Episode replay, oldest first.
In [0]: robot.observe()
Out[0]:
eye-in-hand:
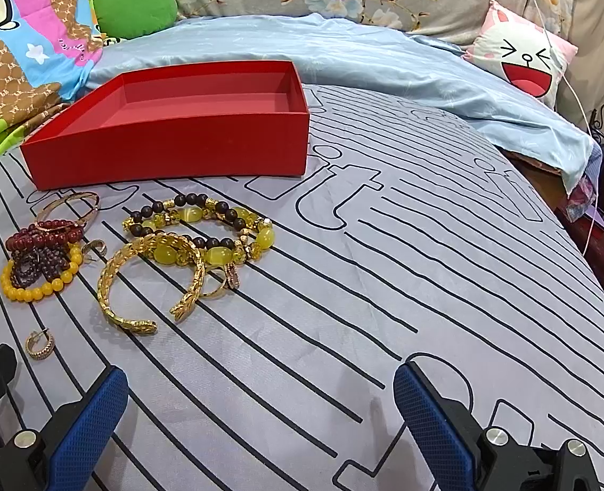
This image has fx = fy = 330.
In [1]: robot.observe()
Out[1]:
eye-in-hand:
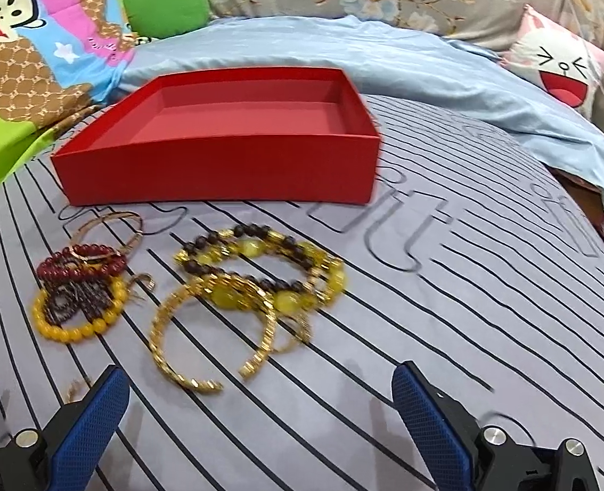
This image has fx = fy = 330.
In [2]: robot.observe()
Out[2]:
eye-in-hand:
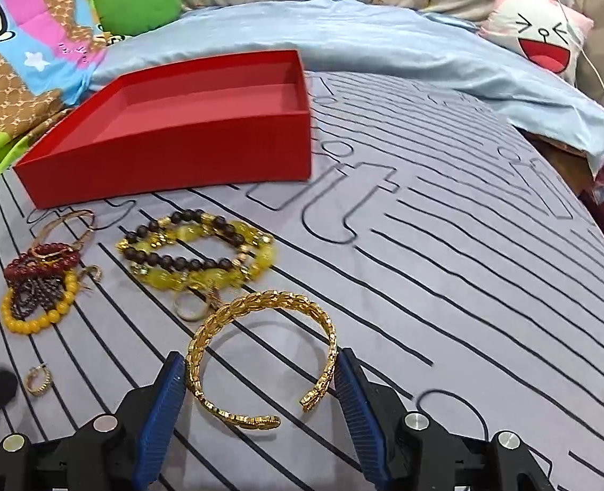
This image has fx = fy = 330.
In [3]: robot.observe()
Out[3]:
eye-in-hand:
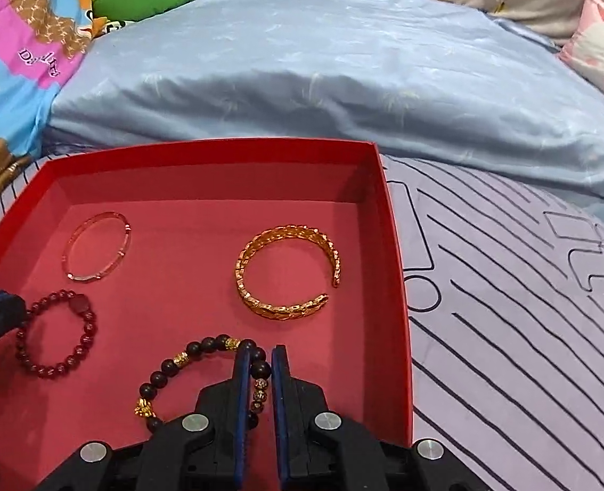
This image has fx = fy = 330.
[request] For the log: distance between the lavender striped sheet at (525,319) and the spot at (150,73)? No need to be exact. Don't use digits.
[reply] Forty-two centimetres.
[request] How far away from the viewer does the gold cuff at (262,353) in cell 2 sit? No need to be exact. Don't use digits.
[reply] Fourteen centimetres.
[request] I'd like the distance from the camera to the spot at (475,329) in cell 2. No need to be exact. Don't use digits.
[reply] Fourteen centimetres.
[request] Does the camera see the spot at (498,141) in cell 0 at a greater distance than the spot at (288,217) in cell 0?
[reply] Yep.
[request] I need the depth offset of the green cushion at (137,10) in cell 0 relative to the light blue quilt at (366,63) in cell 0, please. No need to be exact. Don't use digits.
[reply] Thirty-one centimetres.
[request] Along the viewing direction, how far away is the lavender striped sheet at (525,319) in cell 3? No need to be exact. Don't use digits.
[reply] Sixteen centimetres.
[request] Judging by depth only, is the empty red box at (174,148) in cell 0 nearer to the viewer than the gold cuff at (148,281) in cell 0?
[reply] Nope.
